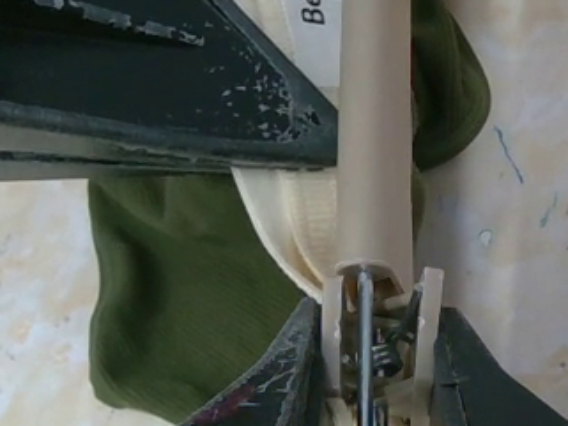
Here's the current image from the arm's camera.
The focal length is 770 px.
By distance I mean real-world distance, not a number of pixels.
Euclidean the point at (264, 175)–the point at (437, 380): 0.074m
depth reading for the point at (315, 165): 0.165m
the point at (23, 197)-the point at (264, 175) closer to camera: The point at (264, 175)
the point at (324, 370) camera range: 0.106m
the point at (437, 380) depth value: 0.106m
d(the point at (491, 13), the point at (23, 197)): 0.223m
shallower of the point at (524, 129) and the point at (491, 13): The point at (524, 129)
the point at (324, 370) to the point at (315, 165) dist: 0.067m
